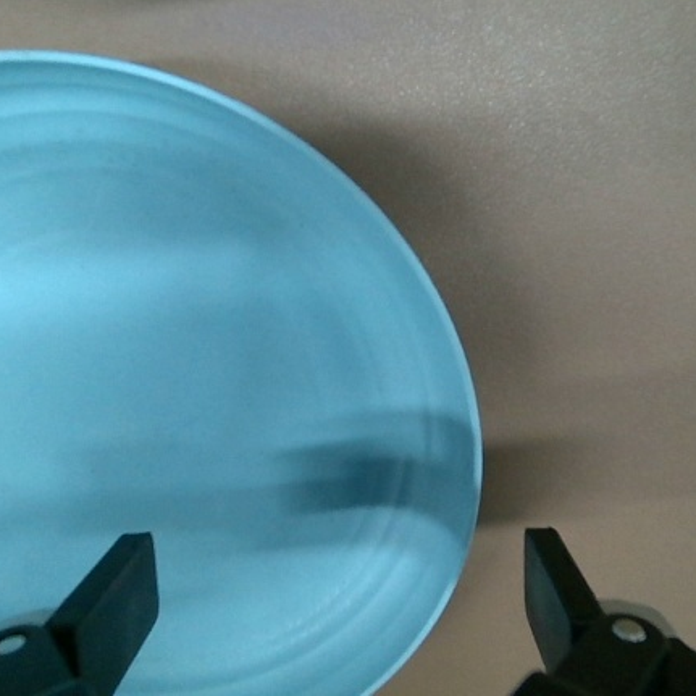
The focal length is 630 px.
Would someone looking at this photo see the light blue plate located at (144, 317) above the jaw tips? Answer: yes
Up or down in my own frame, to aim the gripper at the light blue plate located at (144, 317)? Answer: up
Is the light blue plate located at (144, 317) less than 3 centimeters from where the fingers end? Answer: no
